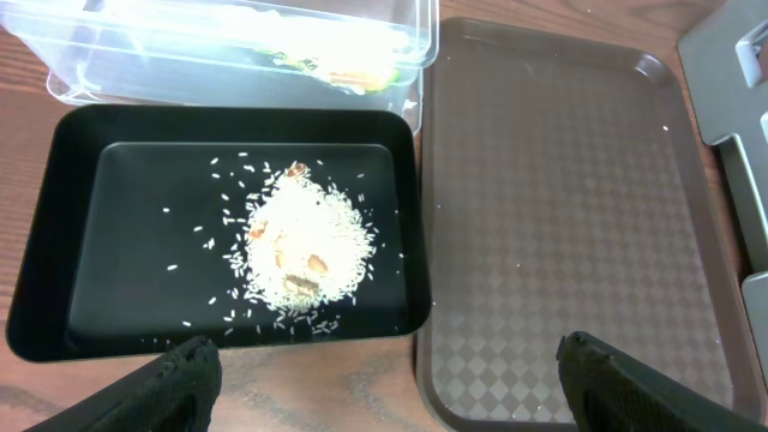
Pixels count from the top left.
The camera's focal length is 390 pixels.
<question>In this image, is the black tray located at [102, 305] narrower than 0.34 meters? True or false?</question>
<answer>true</answer>
